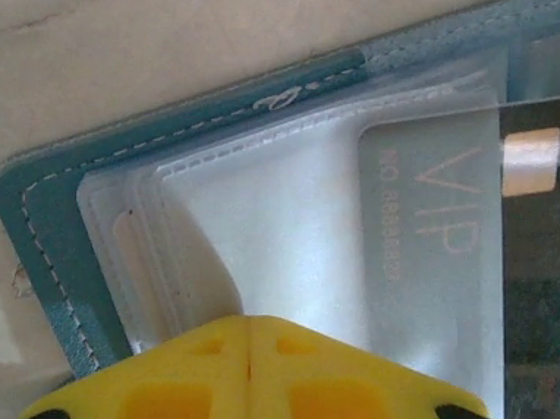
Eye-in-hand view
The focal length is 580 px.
What planar nudge makes the fingers point straight at the credit card located at (430, 217)? [cm]
Answer:
Right by 3.0 centimetres, up by 1.8 centimetres
Still short of the credit card located at (430, 217) after the jaws advance 2 centimetres straight ahead?
Answer:
No
